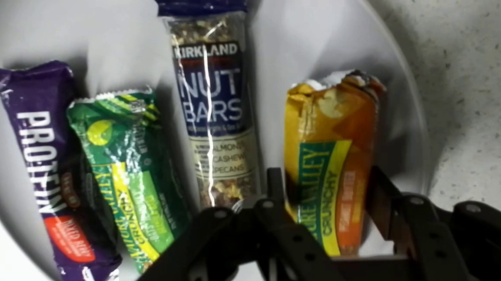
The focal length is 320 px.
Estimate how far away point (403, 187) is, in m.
0.168
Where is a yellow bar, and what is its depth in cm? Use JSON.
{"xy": [332, 126], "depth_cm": 13.6}
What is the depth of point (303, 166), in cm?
14.4
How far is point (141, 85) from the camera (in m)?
0.177
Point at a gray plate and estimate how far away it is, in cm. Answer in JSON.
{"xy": [119, 48], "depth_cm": 17.0}
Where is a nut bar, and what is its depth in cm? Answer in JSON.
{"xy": [212, 104], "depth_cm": 15.5}
